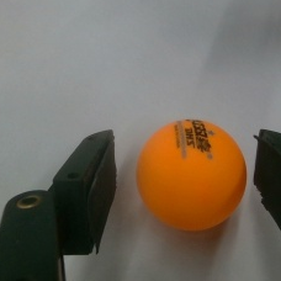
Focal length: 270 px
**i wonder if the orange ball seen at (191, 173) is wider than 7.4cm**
no

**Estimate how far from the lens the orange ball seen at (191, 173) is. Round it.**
Maybe 8cm.

